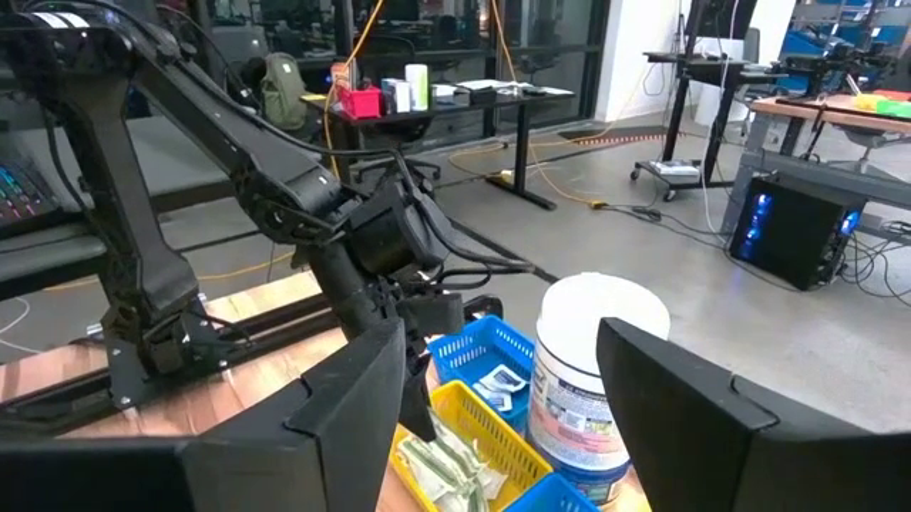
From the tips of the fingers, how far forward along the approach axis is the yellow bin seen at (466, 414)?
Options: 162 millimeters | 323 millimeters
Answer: 323 millimeters
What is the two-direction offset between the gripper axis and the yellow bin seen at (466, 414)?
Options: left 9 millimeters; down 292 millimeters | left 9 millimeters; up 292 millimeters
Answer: left 9 millimeters; down 292 millimeters
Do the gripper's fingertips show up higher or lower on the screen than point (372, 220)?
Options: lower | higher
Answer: lower
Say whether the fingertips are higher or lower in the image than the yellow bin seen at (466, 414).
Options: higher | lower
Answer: higher
